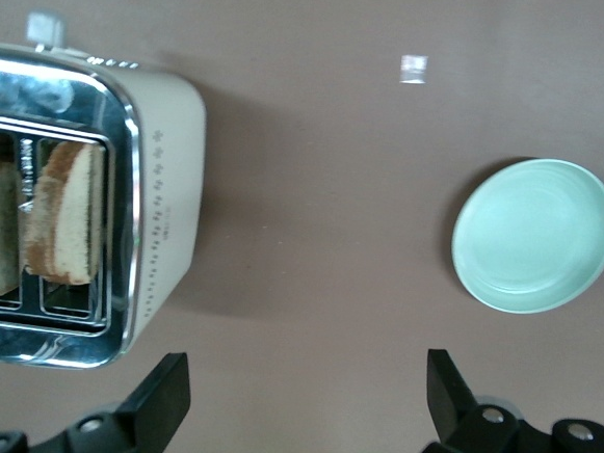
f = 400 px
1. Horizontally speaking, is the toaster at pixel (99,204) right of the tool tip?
no
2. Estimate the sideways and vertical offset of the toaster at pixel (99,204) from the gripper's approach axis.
left 162 millimetres, up 54 millimetres
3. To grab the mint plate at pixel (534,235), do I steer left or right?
right
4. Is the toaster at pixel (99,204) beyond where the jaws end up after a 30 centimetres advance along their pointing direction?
no
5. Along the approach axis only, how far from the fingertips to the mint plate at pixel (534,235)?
about 333 millimetres
